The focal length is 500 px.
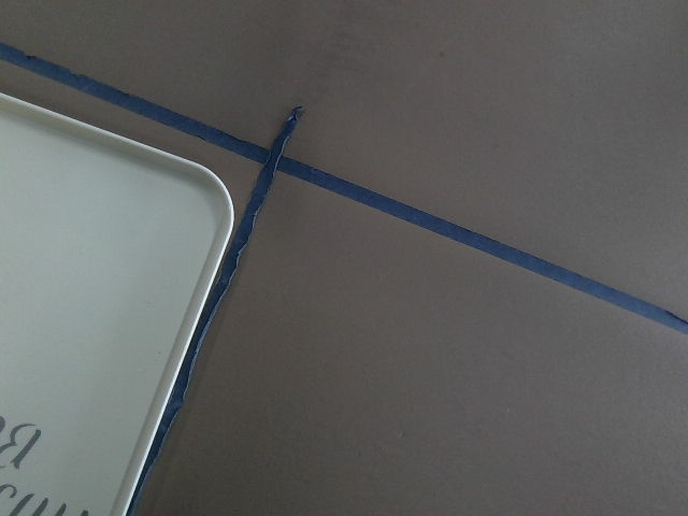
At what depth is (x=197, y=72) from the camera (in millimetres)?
322

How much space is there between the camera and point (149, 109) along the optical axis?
31.8cm

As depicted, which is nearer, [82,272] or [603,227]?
[82,272]

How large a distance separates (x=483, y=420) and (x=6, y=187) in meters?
0.334

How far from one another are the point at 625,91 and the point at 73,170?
37.2cm

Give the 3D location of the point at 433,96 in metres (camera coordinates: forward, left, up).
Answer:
(0.336, -0.060, 0.111)

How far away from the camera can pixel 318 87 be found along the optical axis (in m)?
0.328

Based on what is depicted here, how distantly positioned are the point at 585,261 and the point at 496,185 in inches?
3.16

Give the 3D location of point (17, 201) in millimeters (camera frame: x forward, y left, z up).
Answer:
(305, 200, 36)

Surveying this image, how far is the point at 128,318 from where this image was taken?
30.7cm

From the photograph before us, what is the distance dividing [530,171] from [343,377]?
0.613 feet

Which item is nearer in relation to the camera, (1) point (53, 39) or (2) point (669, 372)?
(1) point (53, 39)

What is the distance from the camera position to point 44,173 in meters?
0.308

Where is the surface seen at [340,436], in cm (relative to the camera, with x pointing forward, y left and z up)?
(31.8, 0.3, -11.2)

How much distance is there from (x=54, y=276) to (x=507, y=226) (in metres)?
0.291

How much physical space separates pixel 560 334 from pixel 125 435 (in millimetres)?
285

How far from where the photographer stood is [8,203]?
305 mm

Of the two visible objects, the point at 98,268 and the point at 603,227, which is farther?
the point at 603,227

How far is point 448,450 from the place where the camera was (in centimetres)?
32.4

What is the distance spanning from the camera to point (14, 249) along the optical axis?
11.95 inches

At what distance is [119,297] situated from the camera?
30.8 cm
